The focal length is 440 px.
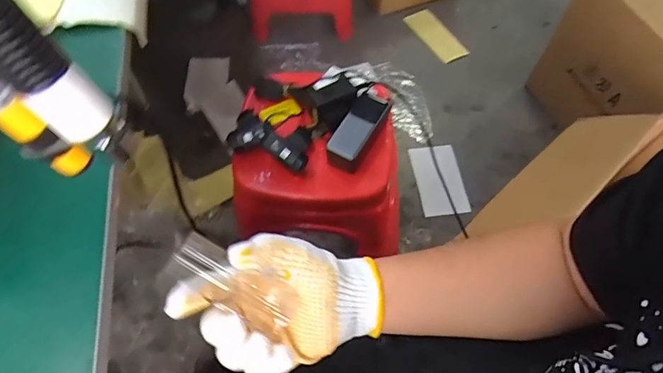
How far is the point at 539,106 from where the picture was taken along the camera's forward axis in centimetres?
130.0

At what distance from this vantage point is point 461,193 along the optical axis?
117.1cm

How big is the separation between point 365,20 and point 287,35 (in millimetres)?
250

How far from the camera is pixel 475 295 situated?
0.402 metres

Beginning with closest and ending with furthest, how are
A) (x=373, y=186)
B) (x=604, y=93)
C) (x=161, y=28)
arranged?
1. (x=373, y=186)
2. (x=604, y=93)
3. (x=161, y=28)

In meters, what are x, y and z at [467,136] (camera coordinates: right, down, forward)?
(0.421, -0.155, 1.338)

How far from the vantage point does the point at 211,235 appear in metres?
1.102

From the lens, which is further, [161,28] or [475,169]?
[161,28]

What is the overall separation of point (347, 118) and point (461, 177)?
0.612 metres

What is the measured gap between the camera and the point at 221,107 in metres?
1.343

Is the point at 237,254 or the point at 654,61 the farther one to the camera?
the point at 654,61

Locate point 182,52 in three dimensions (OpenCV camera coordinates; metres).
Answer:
(-0.532, -0.479, 1.571)

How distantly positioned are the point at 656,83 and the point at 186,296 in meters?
1.135

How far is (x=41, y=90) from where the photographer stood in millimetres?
203

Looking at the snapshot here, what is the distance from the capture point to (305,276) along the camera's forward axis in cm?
36.4

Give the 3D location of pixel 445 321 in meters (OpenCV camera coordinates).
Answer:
(0.107, 0.127, 0.408)

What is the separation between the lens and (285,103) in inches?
30.18

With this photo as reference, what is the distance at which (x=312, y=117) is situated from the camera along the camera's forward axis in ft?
2.415

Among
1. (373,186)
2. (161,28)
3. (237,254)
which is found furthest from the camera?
(161,28)

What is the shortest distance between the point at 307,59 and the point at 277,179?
0.814 meters

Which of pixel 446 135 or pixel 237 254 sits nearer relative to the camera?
pixel 237 254

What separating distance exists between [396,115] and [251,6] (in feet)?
1.961

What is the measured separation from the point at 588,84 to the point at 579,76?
3.3 cm
